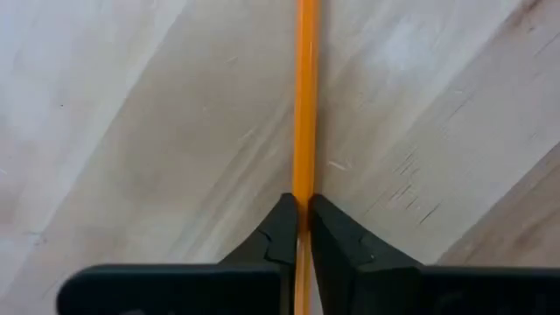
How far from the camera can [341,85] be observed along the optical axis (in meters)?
0.100

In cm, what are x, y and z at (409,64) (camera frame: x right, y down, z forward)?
(4.4, -3.3, 9.6)

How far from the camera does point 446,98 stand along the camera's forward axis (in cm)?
9.7

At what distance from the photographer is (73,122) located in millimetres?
111

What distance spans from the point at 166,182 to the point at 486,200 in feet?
0.404

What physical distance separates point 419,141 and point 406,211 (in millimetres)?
27

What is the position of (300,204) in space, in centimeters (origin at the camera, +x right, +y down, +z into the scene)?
(0.6, 1.6, 10.0)

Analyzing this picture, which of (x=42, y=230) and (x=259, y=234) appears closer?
(x=259, y=234)

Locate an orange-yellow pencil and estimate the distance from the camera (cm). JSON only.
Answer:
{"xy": [304, 104], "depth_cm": 9.9}

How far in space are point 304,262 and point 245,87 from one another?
0.067m

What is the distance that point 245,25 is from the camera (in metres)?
0.098

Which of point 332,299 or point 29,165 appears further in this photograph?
point 29,165

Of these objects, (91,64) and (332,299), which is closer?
(332,299)

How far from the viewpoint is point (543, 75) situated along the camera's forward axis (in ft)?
0.305

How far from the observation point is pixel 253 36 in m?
0.098

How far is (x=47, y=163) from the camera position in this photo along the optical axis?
11.6cm

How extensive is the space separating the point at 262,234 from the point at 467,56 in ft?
0.290

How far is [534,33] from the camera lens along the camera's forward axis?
91mm
